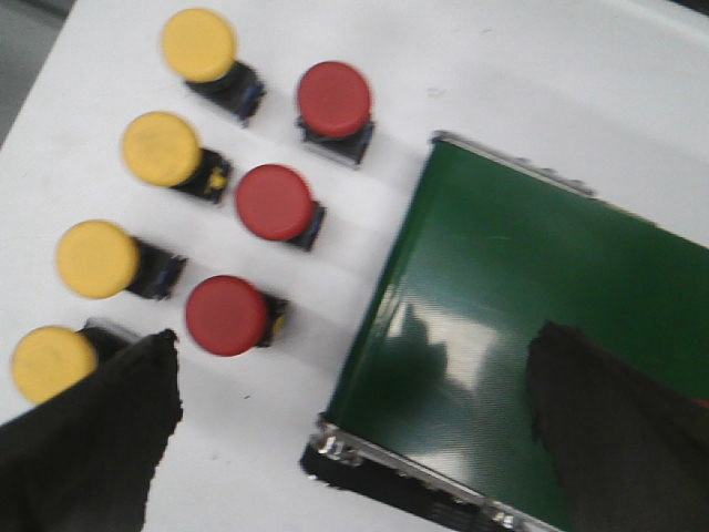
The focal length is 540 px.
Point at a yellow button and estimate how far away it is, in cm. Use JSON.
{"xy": [96, 254], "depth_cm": 25.5}
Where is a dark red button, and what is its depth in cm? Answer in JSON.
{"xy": [271, 196], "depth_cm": 25.7}
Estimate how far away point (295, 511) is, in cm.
31.2
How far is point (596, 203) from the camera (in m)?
0.260
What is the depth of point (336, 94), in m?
0.262
